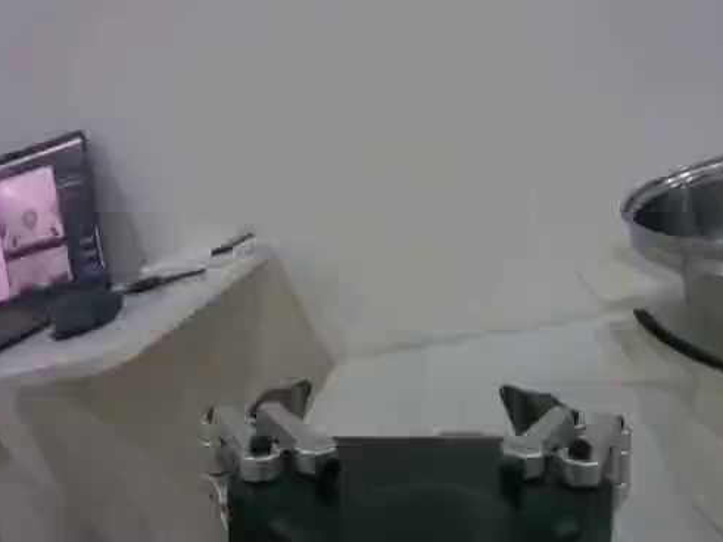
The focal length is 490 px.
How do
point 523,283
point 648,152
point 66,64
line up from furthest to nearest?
1. point 66,64
2. point 523,283
3. point 648,152

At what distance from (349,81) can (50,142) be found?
1.587 feet

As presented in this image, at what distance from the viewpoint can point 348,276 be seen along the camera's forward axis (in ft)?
2.425

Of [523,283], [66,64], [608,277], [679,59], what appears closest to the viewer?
[608,277]

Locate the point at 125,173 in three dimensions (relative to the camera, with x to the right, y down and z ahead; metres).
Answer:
(-0.368, -0.153, 0.773)

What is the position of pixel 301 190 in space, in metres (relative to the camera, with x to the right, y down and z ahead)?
(-0.088, -0.117, 0.716)

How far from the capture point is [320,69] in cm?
65.6

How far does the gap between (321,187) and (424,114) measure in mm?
179

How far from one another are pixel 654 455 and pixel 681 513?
0.062 meters

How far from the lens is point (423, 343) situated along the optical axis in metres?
0.741

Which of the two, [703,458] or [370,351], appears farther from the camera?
[370,351]

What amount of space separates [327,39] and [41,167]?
19.47 inches

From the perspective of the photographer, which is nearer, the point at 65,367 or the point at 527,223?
the point at 65,367

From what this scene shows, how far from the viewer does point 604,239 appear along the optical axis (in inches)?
24.98

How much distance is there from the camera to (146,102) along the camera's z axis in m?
0.730

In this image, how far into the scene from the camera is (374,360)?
744 millimetres

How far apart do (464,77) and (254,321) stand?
1.602 feet

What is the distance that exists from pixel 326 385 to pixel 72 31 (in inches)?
25.02

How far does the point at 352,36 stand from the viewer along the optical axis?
0.633 meters

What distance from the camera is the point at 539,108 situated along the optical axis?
0.604 metres

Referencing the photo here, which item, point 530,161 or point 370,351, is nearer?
point 530,161

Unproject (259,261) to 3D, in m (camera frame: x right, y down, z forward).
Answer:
(-0.147, -0.014, 0.713)

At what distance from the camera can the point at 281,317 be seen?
787mm
